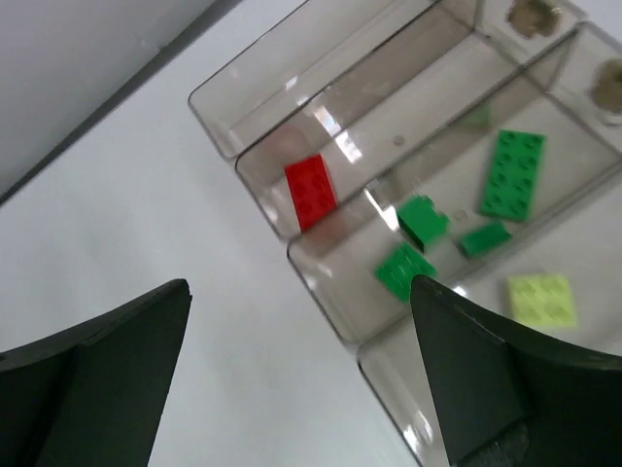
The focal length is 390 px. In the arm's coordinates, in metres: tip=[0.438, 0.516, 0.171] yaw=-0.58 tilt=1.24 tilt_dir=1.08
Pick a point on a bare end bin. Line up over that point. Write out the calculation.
Bare end bin: at (321, 68)
Going straight down, the gripper lands at: (356, 327)
Offset right in the image ~ -0.019 m
Offset up in the image ~ 0.226 m
Image right, in the arm's axes = (cos(yaw), sin(yaw)) = (cos(-0.58), sin(-0.58)) = (0.836, -0.548)
Image up, in the arm's axes = (-sin(yaw), cos(yaw)) = (0.548, 0.836)
Move = offset right * image right + offset up * image up = -0.019 * (0.836, -0.548) + 0.226 * (0.548, 0.836) = (0.108, 0.199) m
New position = tip + move = (0.438, 0.516) + (0.108, 0.199) = (0.546, 0.715) m
Length of the move = sqrt(0.108**2 + 0.199**2) = 0.226 m
Lined up before moving (within 0.02 m)? 0.226 >= 0.02, so no
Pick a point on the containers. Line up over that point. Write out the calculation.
Containers: at (408, 127)
Going straight down, the gripper lands at: (356, 327)
Offset right in the image ~ 0.051 m
Offset up in the image ~ 0.153 m
Image right, in the arm's axes = (cos(yaw), sin(yaw)) = (cos(-0.58), sin(-0.58)) = (0.836, -0.548)
Image up, in the arm's axes = (-sin(yaw), cos(yaw)) = (0.548, 0.836)
Move = offset right * image right + offset up * image up = 0.051 * (0.836, -0.548) + 0.153 * (0.548, 0.836) = (0.126, 0.100) m
New position = tip + move = (0.438, 0.516) + (0.126, 0.100) = (0.564, 0.616) m
Length of the move = sqrt(0.126**2 + 0.100**2) = 0.161 m
Lined up before moving (within 0.02 m)? 0.161 >= 0.02, so no
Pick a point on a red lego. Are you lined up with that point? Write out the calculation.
Red lego: at (311, 192)
Going straight down, the gripper lands at: (356, 327)
Offset right in the image ~ -0.026 m
Offset up in the image ~ 0.099 m
Image right, in the arm's axes = (cos(yaw), sin(yaw)) = (cos(-0.58), sin(-0.58)) = (0.836, -0.548)
Image up, in the arm's axes = (-sin(yaw), cos(yaw)) = (0.548, 0.836)
Move = offset right * image right + offset up * image up = -0.026 * (0.836, -0.548) + 0.099 * (0.548, 0.836) = (0.033, 0.097) m
New position = tip + move = (0.438, 0.516) + (0.033, 0.097) = (0.471, 0.613) m
Length of the move = sqrt(0.033**2 + 0.097**2) = 0.102 m
Lined up (within 0.02 m)? 0.102 >= 0.02, so no
